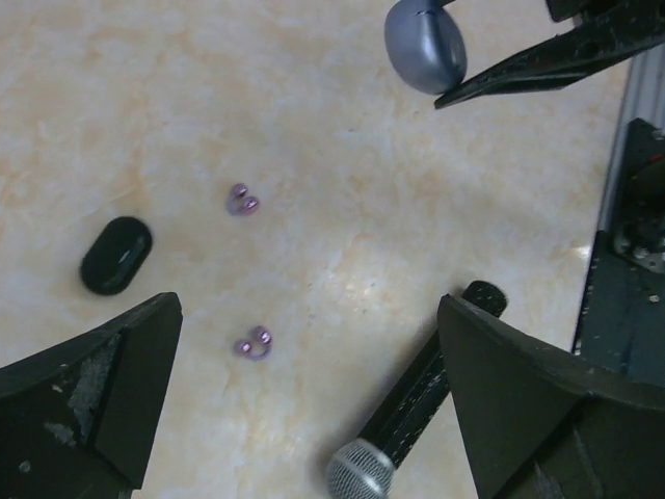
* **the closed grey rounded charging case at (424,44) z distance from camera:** 22.2 cm.
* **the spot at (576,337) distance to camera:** 48.5 cm.
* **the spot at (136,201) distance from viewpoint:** 37.0 cm.
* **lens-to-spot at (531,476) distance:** 8.9 cm.
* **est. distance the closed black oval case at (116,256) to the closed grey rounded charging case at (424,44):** 25.9 cm.
